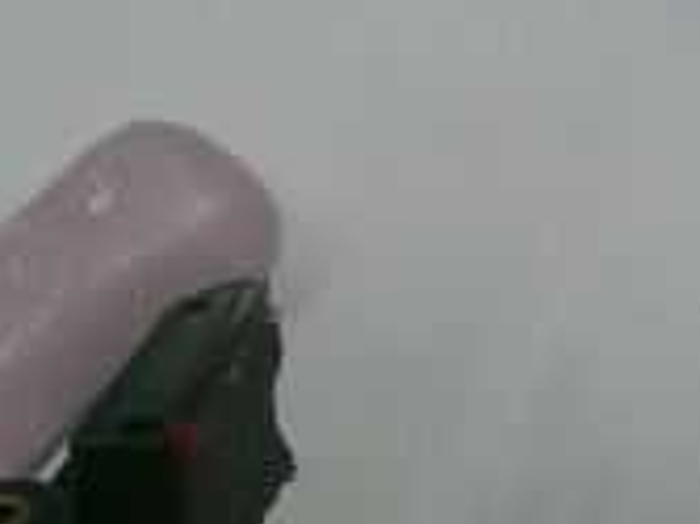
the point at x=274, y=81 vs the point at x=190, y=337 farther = the point at x=274, y=81
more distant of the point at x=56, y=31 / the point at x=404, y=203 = the point at x=56, y=31
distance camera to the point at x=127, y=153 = 19 cm
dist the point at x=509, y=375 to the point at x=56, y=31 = 17 cm
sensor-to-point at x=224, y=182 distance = 20 cm
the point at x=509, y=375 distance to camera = 19 cm
